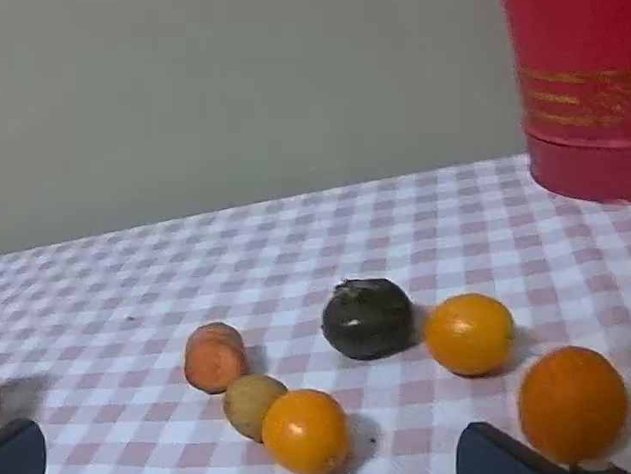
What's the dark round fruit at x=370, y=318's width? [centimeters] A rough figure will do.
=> 4
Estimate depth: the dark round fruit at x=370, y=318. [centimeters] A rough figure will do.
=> 27
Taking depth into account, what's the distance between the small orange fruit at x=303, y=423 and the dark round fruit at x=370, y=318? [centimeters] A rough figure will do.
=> 7
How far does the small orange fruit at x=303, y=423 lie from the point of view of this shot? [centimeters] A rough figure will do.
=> 22
